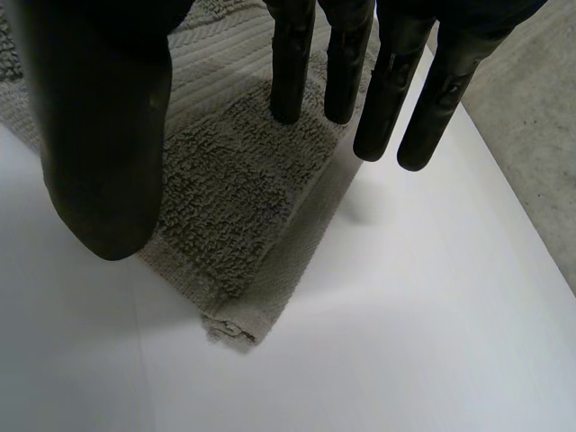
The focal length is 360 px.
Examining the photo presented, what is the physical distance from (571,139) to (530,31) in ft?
0.541

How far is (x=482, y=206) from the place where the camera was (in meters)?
0.344

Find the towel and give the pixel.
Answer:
[233, 180]

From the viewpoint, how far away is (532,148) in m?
0.488

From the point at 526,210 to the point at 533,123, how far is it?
0.395ft

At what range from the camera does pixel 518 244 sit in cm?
37.6

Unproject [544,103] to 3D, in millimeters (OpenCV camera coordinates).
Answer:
(355, -149, 478)

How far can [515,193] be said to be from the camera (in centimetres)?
50.1

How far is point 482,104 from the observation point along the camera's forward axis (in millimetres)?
535

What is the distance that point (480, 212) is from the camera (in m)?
0.329

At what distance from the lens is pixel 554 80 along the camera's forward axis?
18.53 inches

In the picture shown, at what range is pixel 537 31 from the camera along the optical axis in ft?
1.594

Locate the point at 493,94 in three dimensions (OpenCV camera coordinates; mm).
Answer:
(312, -178, 525)

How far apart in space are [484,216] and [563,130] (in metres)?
0.249

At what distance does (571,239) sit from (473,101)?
23.9 centimetres
